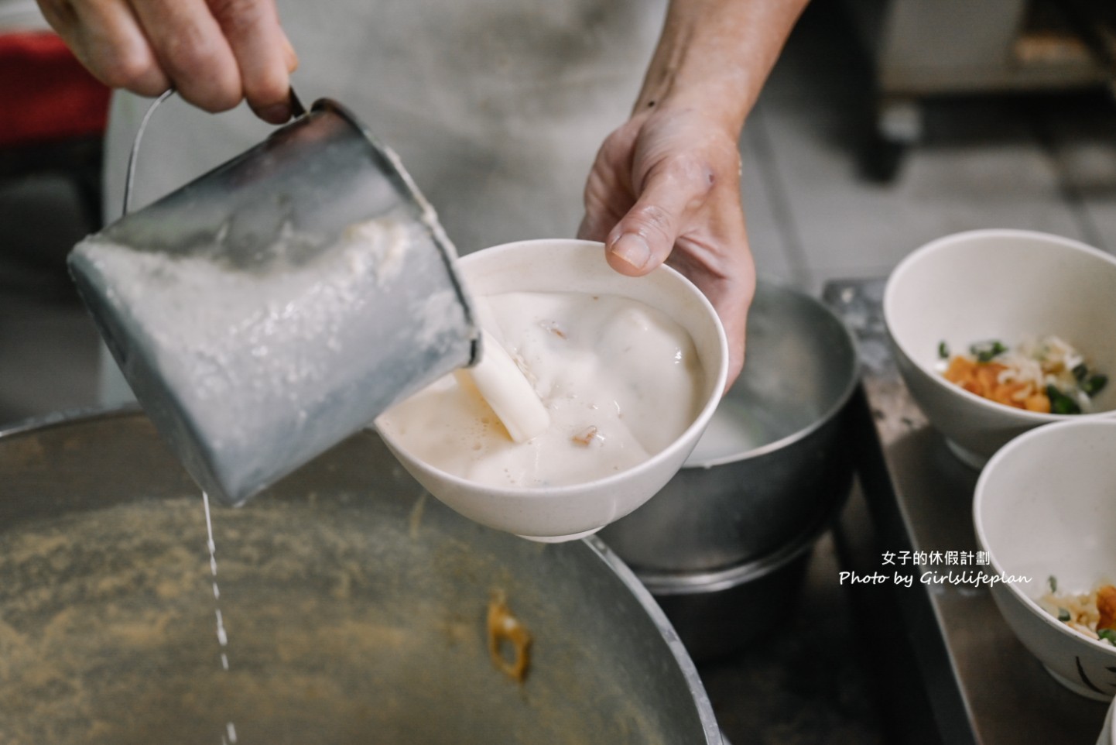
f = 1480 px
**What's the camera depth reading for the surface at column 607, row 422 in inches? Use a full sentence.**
The camera's distance to the surface at column 607, row 422 comes out to 25.8 in.

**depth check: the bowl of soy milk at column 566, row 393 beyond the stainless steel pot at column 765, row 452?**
No

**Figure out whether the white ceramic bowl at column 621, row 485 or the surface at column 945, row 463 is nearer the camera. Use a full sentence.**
The nearer to the camera, of the surface at column 945, row 463 and the white ceramic bowl at column 621, row 485, is the white ceramic bowl at column 621, row 485.

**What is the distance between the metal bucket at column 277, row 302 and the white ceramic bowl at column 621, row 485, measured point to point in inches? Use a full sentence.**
distance from the metal bucket at column 277, row 302 to the white ceramic bowl at column 621, row 485 is roughly 6.3 in

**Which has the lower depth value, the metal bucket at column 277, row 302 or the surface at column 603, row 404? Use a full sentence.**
Of the metal bucket at column 277, row 302 and the surface at column 603, row 404, nearest the camera position is the metal bucket at column 277, row 302.

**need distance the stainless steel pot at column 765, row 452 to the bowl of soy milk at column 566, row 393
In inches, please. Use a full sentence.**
In the real scene, the stainless steel pot at column 765, row 452 and the bowl of soy milk at column 566, row 393 are separated by 6.6 in, point to point.

